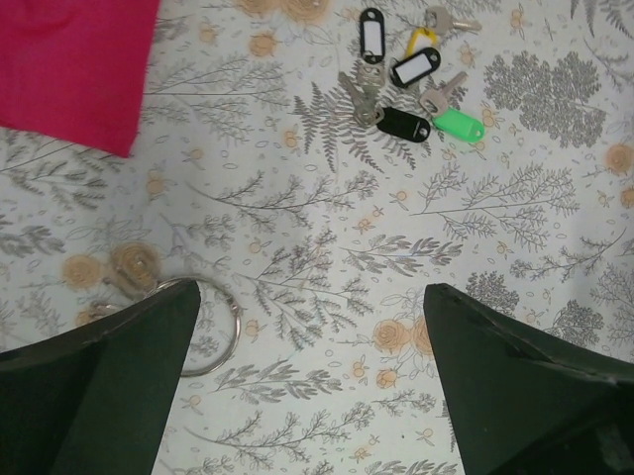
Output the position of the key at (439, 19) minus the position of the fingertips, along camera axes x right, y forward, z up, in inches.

(4.3, 7.4, 8.5)

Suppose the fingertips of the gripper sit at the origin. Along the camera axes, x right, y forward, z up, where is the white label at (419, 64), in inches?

(3.5, 7.1, 6.8)

